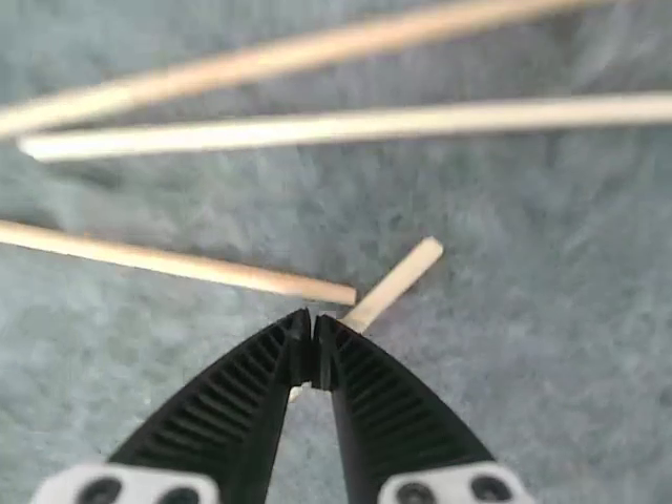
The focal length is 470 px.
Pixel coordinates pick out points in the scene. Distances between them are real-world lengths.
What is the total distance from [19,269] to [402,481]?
11.7cm

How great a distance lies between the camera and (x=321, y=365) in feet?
0.39

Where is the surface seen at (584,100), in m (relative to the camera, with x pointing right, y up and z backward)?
(0.054, 0.035, -0.109)

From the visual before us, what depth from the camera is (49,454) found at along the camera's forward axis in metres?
0.15

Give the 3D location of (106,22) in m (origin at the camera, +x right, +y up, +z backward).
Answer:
(-0.056, 0.054, -0.110)

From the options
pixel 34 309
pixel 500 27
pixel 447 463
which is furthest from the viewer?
pixel 34 309

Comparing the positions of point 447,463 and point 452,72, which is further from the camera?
point 452,72

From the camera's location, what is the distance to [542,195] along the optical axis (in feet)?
0.38

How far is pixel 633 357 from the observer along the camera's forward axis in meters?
0.13

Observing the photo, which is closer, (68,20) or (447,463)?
(447,463)

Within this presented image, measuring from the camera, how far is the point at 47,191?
12.2 centimetres

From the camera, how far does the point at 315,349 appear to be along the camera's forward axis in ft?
0.42

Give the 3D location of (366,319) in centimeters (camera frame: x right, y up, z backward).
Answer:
(0.5, -1.8, -12.9)

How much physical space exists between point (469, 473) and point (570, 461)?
0.282 ft

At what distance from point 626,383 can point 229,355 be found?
108mm

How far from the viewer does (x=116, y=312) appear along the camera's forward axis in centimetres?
13.3

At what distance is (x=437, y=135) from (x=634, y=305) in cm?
6.9

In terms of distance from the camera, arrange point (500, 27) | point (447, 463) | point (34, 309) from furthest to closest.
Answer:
point (34, 309), point (500, 27), point (447, 463)

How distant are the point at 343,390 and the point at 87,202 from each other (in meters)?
0.08

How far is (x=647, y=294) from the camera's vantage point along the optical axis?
12.3 centimetres

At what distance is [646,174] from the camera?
114 millimetres

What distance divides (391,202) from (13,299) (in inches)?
4.28

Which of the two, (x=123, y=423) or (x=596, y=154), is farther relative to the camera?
(x=123, y=423)
